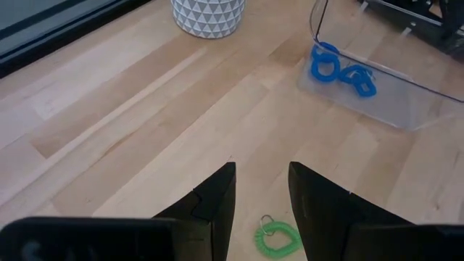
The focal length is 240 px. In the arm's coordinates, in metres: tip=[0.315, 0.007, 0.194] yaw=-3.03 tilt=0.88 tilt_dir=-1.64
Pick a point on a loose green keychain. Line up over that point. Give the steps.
Loose green keychain: at (276, 238)
Going straight down, the gripper lands at: (208, 228)
Error right in the image ≈ 0.082 m
Error up in the image ≈ -0.009 m
Image right, in the arm's axes = (cos(yaw), sin(yaw)) = (cos(-3.03), sin(-3.03)) = (-0.994, -0.111)
Image up, in the arm's axes = (-sin(yaw), cos(yaw)) = (0.111, -0.994)
Move = error right × image right + error up × image up = 0.082 × (-0.994, -0.111) + (-0.009) × (0.111, -0.994) = (-0.083, 0.000) m
New position = tip + move = (0.315, 0.007) + (-0.083, 0.000) = (0.232, 0.007) m
Length of the move = √((-0.083)² + 0.000²) = 0.083 m
Lined up before the move (within 0.02 m)? 0.083 ≥ 0.02, so no
